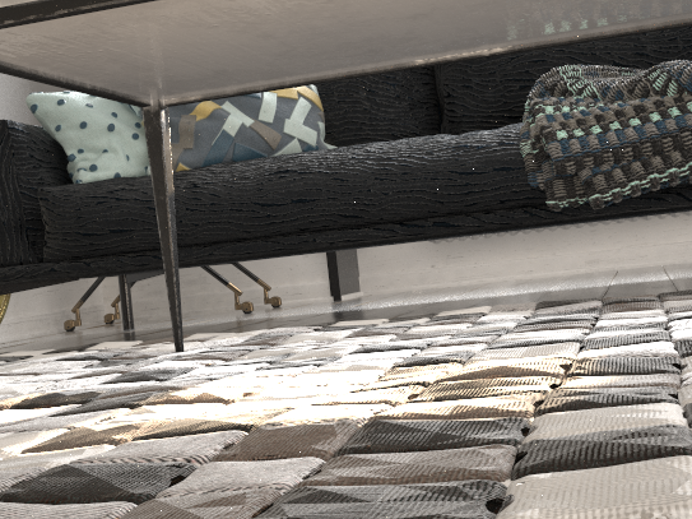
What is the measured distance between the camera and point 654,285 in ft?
9.21

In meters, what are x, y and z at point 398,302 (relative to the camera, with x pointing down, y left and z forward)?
(0.13, -0.16, 3.43)

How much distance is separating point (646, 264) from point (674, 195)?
6.42 feet

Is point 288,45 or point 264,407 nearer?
point 264,407

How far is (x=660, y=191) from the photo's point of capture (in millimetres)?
2316

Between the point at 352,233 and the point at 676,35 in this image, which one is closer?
the point at 352,233

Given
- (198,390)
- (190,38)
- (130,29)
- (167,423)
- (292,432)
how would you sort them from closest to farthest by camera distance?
1. (292,432)
2. (167,423)
3. (198,390)
4. (130,29)
5. (190,38)

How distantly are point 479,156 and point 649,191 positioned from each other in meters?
0.35

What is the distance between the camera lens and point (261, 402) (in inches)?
41.2

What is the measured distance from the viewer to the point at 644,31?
1763 mm

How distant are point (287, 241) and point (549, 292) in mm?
870

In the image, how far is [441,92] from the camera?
306cm

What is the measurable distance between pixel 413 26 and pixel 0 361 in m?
1.13

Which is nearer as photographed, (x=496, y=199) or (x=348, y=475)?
(x=348, y=475)

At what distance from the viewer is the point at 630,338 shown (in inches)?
48.8

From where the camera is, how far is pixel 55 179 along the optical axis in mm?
2844

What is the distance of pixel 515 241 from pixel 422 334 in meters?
2.66

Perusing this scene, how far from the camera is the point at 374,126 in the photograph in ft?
9.91

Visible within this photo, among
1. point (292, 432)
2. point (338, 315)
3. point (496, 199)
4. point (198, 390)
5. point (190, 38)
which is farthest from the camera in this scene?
point (338, 315)

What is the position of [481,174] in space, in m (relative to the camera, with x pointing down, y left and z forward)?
(-0.18, -0.28, 2.37)

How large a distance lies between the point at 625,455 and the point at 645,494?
86 mm

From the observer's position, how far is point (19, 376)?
171 centimetres

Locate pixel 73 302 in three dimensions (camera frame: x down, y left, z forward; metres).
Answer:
(0.16, 1.03, 4.23)
